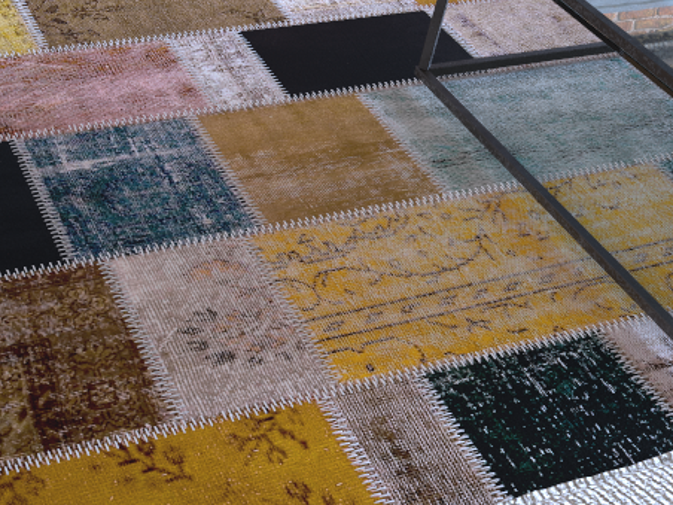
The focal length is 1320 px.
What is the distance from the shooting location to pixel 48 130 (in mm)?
1746

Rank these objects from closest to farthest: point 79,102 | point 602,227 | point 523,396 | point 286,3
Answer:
point 523,396, point 602,227, point 79,102, point 286,3

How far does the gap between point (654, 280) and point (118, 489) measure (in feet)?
2.24

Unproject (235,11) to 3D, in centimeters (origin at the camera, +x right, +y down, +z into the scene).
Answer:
(-15, -37, 208)

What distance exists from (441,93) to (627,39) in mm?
335

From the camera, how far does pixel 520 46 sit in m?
2.04

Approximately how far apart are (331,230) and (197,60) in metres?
0.47

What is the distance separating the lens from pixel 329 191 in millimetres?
1661

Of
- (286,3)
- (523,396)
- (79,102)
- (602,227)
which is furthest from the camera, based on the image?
(286,3)

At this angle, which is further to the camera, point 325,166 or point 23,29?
point 23,29

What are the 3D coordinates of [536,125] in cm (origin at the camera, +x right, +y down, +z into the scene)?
(28, -18, 184)

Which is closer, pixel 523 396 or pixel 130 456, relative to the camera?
pixel 130 456

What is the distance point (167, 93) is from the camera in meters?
1.85

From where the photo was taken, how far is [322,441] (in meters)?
1.28

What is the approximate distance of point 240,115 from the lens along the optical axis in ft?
5.94

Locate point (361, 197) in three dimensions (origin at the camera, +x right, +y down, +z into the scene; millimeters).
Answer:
(31, -68, 1653)

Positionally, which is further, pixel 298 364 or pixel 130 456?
pixel 298 364

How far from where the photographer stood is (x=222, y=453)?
126 cm

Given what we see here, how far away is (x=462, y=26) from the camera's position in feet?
6.86

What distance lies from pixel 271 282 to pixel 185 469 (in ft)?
1.04

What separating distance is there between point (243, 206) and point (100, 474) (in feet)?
1.59

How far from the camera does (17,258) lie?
4.94 ft

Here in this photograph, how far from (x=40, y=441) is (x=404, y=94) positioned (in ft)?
2.74
